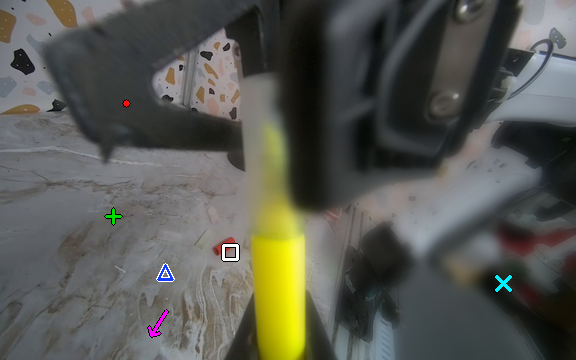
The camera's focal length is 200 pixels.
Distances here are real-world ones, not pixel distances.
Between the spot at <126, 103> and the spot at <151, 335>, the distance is 0.303 m.
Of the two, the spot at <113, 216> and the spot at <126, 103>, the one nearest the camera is the spot at <126, 103>.
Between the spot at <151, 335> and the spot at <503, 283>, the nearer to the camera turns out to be the spot at <151, 335>.
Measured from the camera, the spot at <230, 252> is 0.374 m away.
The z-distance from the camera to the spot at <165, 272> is 0.304 m.
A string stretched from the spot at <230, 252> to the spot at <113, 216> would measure 0.199 m.
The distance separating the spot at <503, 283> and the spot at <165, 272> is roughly 0.926 m.
